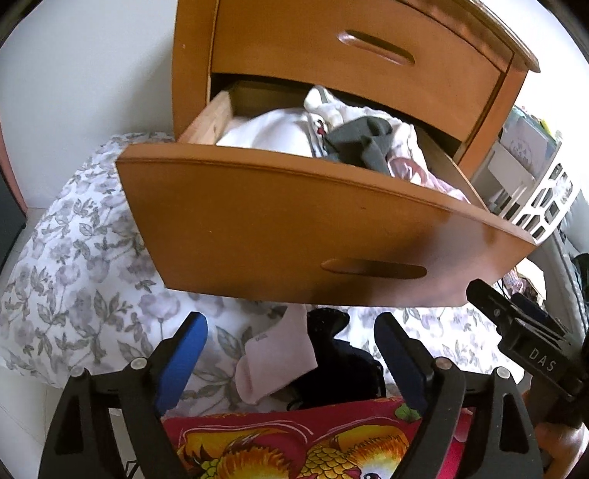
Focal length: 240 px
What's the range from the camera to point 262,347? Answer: Depth: 271mm.
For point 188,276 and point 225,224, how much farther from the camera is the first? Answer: Point 188,276 is 47mm farther back.
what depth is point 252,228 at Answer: Around 144mm.
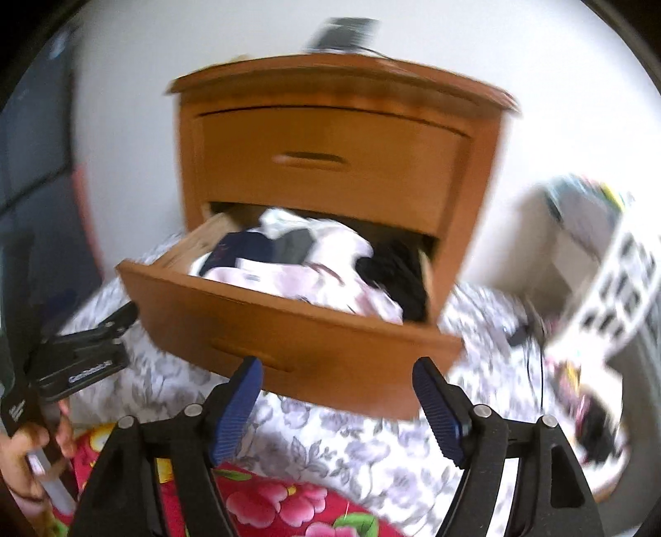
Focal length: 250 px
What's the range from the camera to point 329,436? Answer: Depth: 361mm.
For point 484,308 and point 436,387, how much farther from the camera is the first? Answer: Point 484,308 is 554mm farther back.
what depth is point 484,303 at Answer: Around 662mm.
